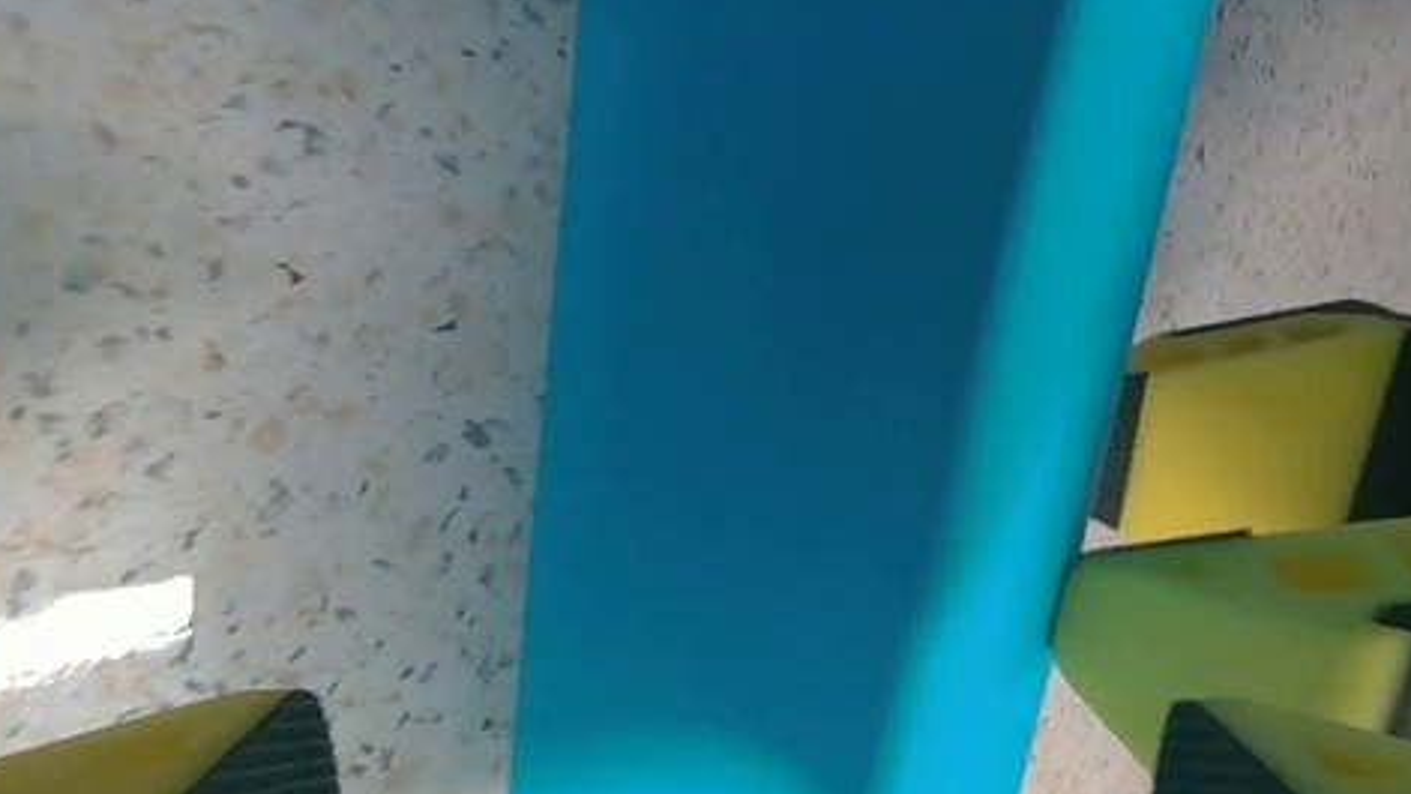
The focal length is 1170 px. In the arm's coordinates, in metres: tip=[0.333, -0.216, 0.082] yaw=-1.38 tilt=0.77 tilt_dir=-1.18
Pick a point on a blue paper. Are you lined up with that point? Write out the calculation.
Blue paper: at (696, 750)
Spot straight below the gripper: (343, 465)
Gap right in the image ≈ 0.054 m
Gap up in the image ≈ -0.072 m
Image right, in the arm's axes = (cos(yaw), sin(yaw)) = (cos(-1.38), sin(-1.38)) = (0.190, -0.982)
Image up, in the arm's axes = (-sin(yaw), cos(yaw)) = (0.982, 0.190)
Move = gap right * image right + gap up * image up = 0.054 * (0.190, -0.982) + (-0.072) * (0.982, 0.190) = (-0.060, -0.067) m
Goal = tip + move = (0.333, -0.216) + (-0.060, -0.067) = (0.273, -0.283) m
Length of the move = sqrt((-0.060)^2 + (-0.067)^2) = 0.090 m
Lined up (within 0.02 m)? 0.090 >= 0.02, so no
